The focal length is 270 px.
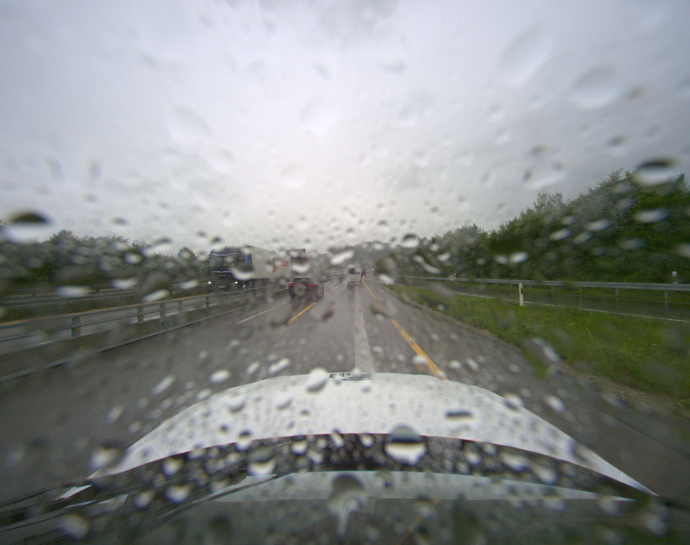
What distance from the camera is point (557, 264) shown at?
2210 centimetres

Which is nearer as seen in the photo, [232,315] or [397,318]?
[397,318]

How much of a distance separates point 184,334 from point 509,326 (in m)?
9.11

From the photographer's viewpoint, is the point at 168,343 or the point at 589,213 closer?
the point at 168,343

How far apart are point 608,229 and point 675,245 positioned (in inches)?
157

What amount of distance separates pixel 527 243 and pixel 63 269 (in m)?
55.1

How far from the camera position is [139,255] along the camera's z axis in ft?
160

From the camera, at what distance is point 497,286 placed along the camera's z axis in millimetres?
24462

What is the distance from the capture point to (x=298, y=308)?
1546 centimetres

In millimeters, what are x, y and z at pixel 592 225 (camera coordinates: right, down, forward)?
(18155, -3414, 19316)

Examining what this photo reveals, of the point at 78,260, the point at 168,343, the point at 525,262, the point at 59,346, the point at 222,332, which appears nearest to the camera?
the point at 59,346

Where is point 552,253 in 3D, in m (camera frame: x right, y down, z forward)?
(17.42, -1.54, 22.17)

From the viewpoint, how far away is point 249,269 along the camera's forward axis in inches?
894

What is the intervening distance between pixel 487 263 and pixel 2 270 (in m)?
54.3

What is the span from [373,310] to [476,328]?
14.6 ft

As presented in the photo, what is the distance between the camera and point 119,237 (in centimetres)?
4409

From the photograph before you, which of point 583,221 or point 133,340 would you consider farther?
point 583,221

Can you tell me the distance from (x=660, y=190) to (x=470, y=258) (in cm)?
1886

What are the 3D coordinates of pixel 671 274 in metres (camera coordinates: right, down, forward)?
(18.57, 0.15, 14.94)

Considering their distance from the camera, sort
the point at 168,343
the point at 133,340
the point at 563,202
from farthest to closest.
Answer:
the point at 563,202
the point at 168,343
the point at 133,340

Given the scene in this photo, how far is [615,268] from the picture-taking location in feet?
62.7

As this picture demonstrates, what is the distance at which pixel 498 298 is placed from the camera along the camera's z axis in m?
13.1

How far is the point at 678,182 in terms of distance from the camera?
14611mm
